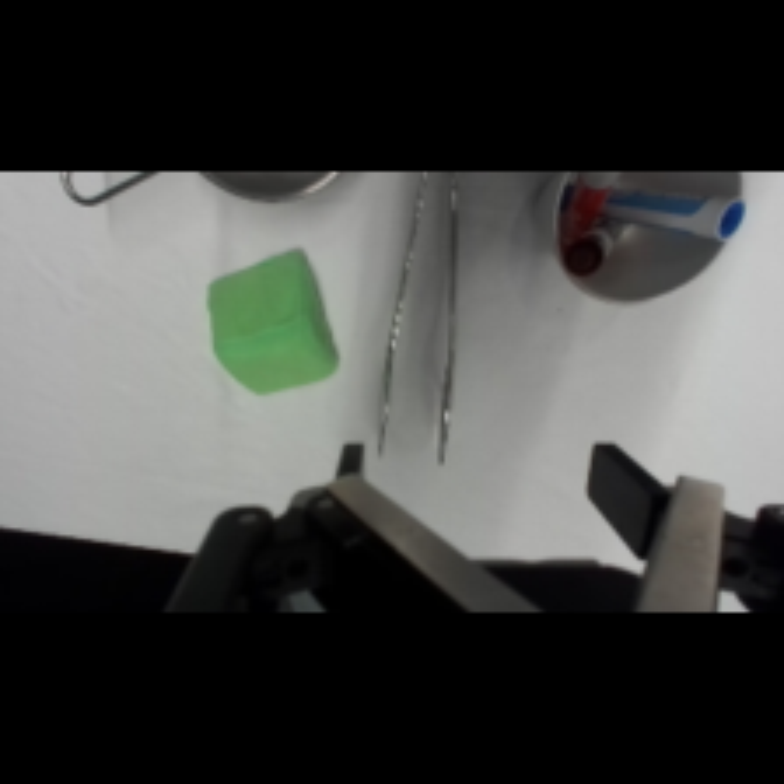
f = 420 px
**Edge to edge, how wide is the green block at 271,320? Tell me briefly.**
Best guess: 84 mm.

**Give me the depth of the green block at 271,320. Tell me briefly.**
Maybe 315 mm.

